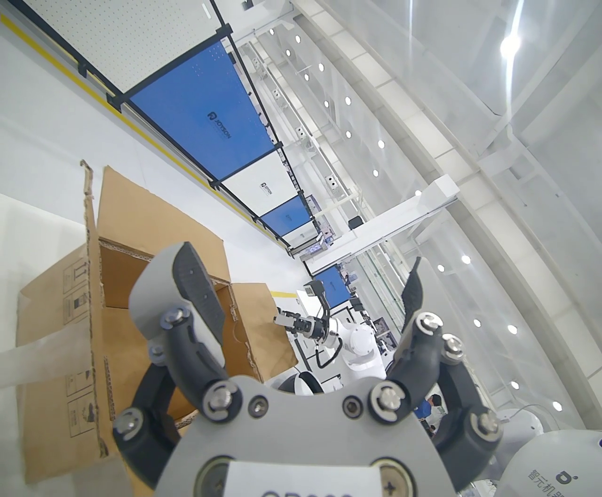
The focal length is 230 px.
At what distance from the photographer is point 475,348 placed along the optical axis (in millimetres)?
6161

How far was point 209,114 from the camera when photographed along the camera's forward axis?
221.9cm

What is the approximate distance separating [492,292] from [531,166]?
3086 mm

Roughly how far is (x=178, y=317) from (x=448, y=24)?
20.867 ft

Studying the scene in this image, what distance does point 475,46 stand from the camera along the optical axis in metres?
3.69

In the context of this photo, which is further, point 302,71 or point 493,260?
point 302,71

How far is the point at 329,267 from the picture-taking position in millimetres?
6473

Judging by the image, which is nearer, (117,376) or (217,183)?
(117,376)

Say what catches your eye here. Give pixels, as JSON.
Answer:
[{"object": "box", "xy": [61, 330]}]

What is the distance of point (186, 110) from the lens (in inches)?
82.11

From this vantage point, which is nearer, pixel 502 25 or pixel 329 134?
pixel 502 25

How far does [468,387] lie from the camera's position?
7.3 cm

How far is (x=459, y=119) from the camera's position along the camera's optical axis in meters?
4.72

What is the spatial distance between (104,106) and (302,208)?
3.36 metres

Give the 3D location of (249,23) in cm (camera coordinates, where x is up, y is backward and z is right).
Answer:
(652.9, -611.5, -164.9)

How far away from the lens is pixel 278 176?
3499 millimetres

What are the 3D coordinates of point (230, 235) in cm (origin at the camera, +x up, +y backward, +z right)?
(16.8, -277.8, -93.5)

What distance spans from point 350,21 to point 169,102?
6674 millimetres
